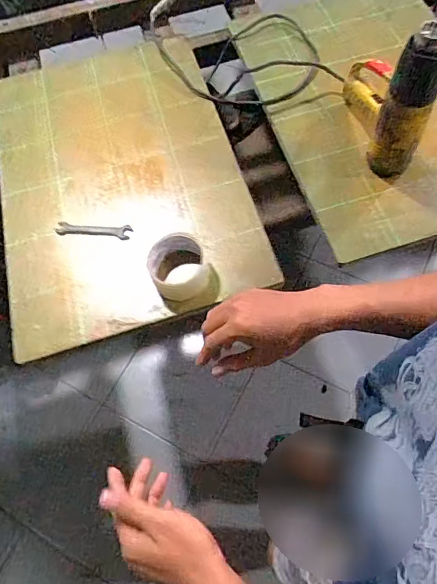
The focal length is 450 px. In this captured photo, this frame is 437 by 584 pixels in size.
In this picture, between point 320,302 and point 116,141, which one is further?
point 116,141

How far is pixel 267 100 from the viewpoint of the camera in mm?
816

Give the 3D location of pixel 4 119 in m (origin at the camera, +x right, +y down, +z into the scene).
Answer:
(-0.395, -0.319, 0.839)

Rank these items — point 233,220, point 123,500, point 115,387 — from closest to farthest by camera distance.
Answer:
point 123,500, point 233,220, point 115,387

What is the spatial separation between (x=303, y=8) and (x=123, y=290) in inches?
27.64

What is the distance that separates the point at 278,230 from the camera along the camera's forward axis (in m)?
0.703

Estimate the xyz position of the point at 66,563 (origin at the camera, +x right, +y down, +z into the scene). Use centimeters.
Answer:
(-48.5, 86.8, 152.5)

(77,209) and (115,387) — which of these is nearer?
(77,209)

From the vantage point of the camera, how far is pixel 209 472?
1.484 meters

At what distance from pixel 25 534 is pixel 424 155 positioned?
1611mm

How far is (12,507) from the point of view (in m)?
1.552

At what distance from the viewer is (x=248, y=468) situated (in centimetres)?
148.4

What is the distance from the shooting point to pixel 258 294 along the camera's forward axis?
0.512 meters

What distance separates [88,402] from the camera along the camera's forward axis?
1.634 m

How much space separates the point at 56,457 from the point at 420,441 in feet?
4.997

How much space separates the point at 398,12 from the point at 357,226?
19.72 inches

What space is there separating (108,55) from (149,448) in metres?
1.160

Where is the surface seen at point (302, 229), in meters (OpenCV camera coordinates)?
(0.132, -0.099, 0.703)

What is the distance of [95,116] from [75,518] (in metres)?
1.339

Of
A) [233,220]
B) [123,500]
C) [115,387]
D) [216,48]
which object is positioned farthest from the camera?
[115,387]

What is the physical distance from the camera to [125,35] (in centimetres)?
91.7

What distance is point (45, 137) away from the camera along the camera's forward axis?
821mm
